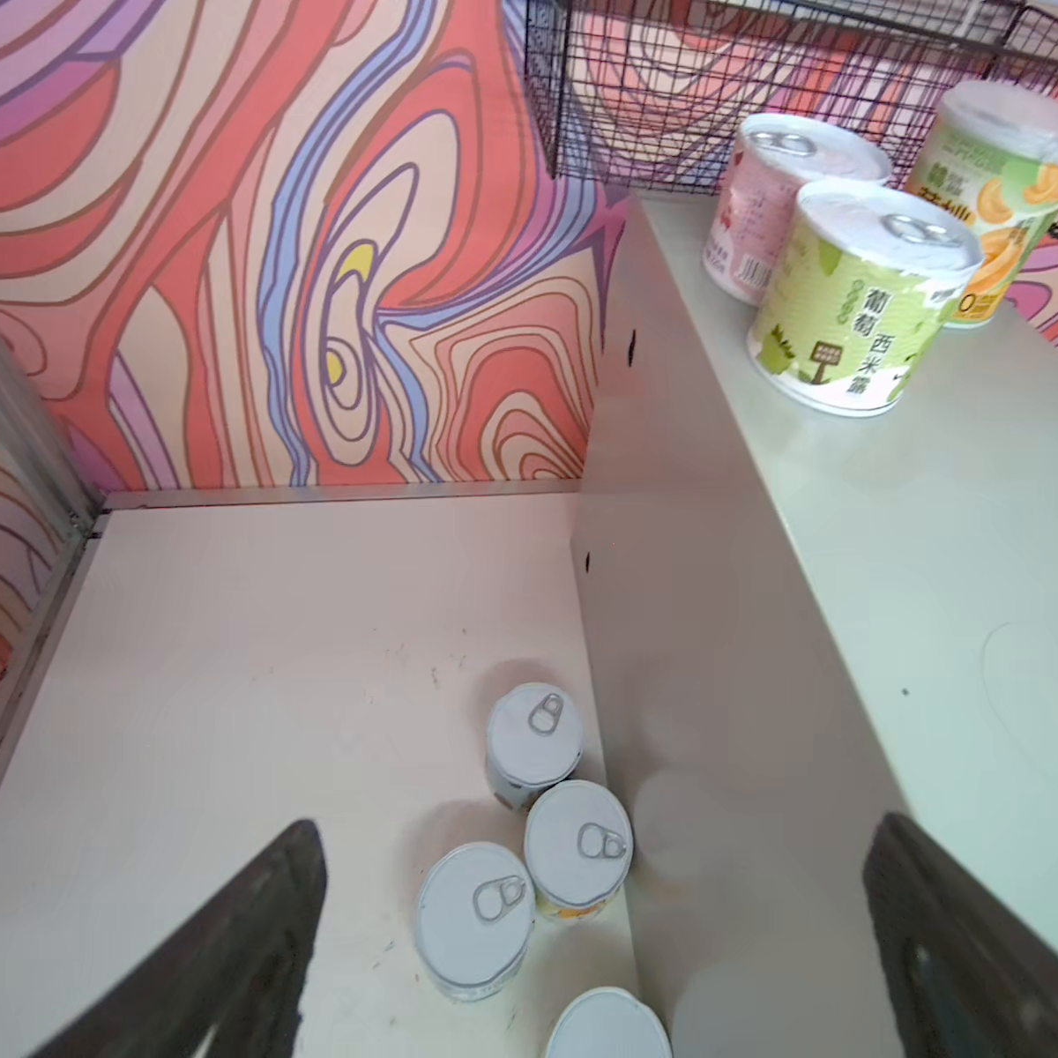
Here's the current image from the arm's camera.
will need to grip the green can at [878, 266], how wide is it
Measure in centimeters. 6.7 cm or so.
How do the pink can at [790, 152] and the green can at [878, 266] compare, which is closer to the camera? The green can, by the look of it.
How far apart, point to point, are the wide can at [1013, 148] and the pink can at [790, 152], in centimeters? They're about 9.7 cm apart.
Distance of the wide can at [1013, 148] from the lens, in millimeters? Close to 266 mm.
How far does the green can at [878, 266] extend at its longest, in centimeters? It comes to about 9.4 cm.
